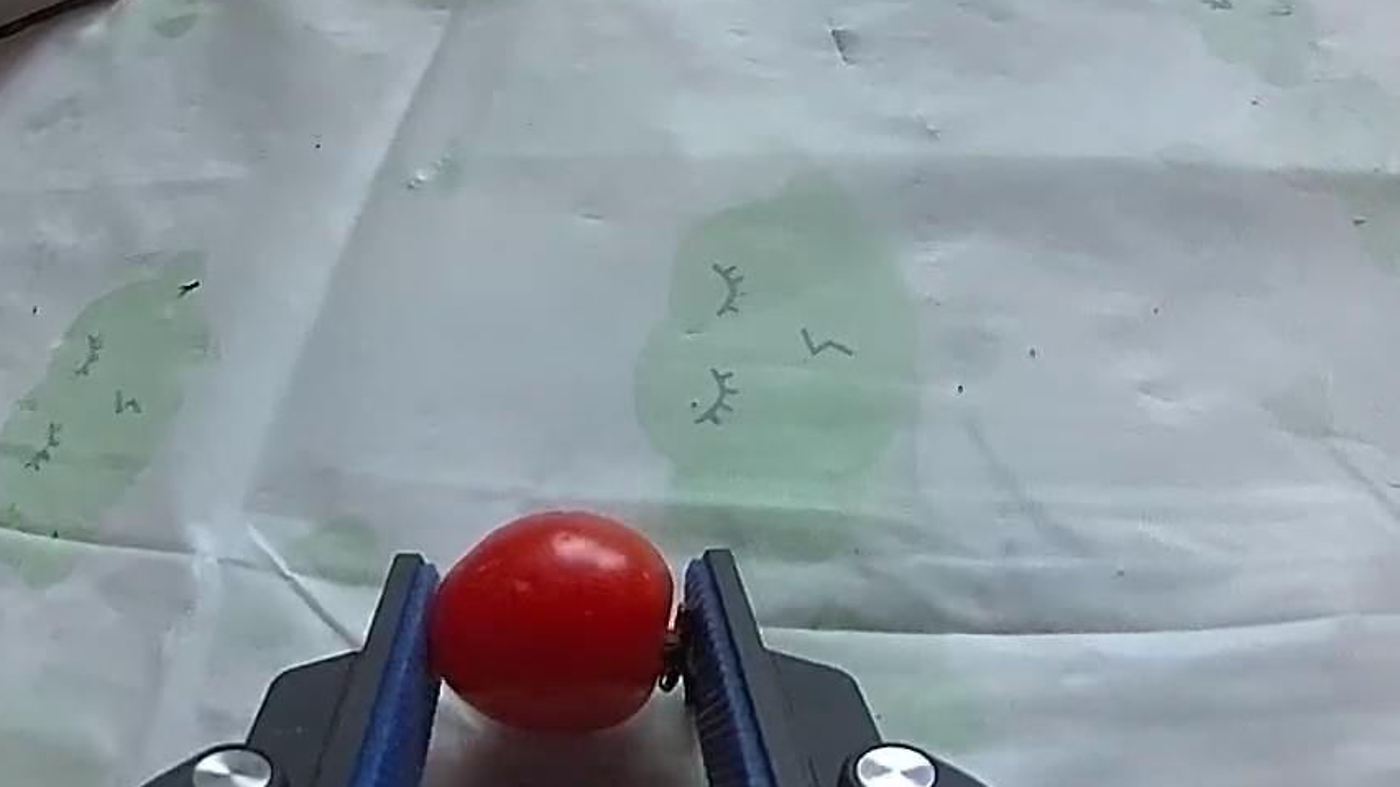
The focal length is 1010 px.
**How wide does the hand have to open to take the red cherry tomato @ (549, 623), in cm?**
2.7

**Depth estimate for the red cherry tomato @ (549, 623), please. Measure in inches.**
4.3

